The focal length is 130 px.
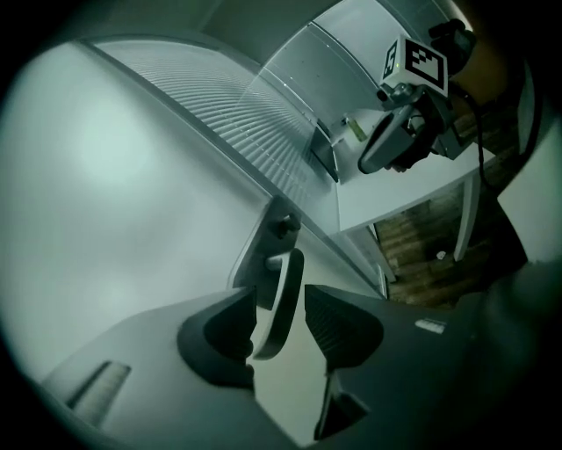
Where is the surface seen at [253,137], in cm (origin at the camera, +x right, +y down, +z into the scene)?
(-8.4, -26.1, 35.9)

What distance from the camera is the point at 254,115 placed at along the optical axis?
42.6 centimetres

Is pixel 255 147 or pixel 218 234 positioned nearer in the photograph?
pixel 218 234

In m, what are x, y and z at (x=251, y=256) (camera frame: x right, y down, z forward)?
(-0.037, 0.042, 0.160)

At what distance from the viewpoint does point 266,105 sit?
57.6 centimetres

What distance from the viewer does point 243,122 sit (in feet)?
1.176

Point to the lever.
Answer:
(282, 299)

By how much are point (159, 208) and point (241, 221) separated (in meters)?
0.129

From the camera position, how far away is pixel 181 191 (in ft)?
0.564

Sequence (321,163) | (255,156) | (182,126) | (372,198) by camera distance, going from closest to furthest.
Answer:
(182,126), (255,156), (372,198), (321,163)

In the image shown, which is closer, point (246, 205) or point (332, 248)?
point (246, 205)

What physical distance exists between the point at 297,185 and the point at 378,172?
372 mm

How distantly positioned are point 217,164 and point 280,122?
54.5 centimetres

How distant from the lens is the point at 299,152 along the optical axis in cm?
56.6

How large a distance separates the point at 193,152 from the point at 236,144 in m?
0.127

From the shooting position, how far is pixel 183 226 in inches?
6.28

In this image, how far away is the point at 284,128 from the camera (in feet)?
1.873

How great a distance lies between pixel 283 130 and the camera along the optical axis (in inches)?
21.76
